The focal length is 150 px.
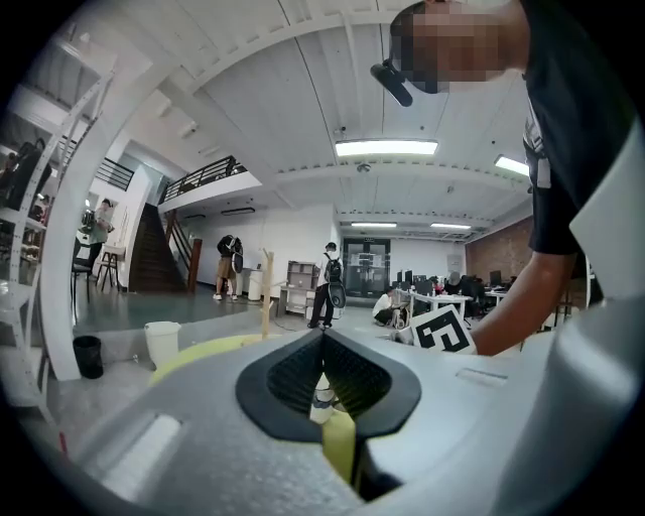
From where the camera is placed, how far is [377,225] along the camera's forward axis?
13.572 ft

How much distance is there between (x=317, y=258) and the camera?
3.832m

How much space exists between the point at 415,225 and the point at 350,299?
3695 mm

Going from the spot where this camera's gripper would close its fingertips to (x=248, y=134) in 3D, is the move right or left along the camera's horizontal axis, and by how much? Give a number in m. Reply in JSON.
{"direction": "left", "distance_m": 1.156}

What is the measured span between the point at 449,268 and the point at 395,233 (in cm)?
271.1

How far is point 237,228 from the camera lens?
4.536 meters

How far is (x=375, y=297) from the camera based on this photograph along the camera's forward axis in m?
5.666

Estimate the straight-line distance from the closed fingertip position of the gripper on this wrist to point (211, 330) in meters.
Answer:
2.520

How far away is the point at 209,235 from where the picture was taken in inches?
189.88

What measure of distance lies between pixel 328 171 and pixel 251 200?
2.631m

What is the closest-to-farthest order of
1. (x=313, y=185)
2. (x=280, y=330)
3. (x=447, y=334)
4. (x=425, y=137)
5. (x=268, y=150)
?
(x=447, y=334), (x=425, y=137), (x=268, y=150), (x=280, y=330), (x=313, y=185)

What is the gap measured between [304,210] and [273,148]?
2.020 metres

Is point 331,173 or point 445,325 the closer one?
point 445,325

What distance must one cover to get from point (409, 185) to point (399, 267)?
135.41 inches

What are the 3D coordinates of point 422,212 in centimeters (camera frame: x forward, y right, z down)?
(390.5, 294.4, -128.6)

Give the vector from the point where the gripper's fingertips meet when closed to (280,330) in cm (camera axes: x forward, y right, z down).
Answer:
(254.0, -79.5, 135.1)

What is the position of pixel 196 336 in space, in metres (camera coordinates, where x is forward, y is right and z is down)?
(1.530, -1.673, 1.066)

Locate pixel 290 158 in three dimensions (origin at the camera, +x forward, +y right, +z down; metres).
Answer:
(2.437, -0.569, -1.751)

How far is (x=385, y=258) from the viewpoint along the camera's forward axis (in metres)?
5.736

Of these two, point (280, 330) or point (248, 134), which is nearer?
point (248, 134)

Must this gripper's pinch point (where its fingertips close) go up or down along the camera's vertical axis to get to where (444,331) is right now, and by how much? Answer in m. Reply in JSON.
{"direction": "down", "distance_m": 0.038}

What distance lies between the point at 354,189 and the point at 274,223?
238.2 centimetres

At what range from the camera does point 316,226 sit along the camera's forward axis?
156.22 inches

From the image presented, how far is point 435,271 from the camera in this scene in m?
5.137

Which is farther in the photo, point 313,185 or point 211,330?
point 313,185

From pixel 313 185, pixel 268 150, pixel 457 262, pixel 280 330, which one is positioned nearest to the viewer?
pixel 268 150

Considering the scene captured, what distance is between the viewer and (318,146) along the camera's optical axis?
212.9cm
